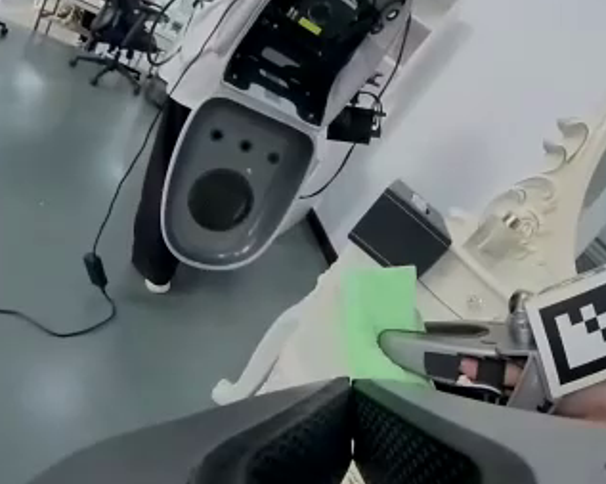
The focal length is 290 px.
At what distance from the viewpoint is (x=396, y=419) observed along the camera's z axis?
75 mm

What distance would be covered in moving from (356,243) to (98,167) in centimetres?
158.0

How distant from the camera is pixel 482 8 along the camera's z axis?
1367 millimetres

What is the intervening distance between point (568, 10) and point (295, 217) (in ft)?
7.018

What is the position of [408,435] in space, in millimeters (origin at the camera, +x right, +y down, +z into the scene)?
(28, 55, 69)

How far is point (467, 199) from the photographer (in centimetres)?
126.9

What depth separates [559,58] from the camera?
3.208 feet

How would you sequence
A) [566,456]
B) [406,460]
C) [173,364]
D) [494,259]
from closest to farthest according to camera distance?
[566,456] → [406,460] → [494,259] → [173,364]

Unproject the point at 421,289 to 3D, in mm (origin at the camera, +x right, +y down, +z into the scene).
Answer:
(191, 79, 437)

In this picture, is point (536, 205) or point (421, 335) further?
point (536, 205)

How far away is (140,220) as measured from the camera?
37.48 inches

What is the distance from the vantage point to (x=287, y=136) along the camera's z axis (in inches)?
25.28

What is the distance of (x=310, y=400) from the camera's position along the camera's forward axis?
88 mm

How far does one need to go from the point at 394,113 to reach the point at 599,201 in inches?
98.74

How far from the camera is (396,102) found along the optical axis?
1.741 meters

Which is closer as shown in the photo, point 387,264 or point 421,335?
point 421,335

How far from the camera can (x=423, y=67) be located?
64.40 inches

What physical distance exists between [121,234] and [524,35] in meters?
2.337

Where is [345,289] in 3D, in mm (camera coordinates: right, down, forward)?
(39, 46, 269)

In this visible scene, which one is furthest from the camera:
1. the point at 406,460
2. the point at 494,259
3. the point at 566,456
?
the point at 494,259

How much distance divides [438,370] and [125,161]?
1.842 metres

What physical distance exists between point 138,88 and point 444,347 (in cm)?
306.5
